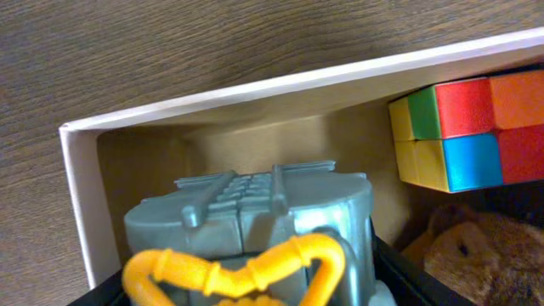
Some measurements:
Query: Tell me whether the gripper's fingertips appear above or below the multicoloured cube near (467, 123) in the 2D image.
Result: below
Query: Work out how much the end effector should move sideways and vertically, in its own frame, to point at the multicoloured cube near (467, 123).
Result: 3.4 inches right, 1.2 inches up
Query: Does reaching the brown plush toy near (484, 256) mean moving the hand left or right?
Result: right
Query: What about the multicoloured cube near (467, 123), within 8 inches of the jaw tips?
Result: yes
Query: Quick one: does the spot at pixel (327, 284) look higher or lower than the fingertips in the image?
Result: lower
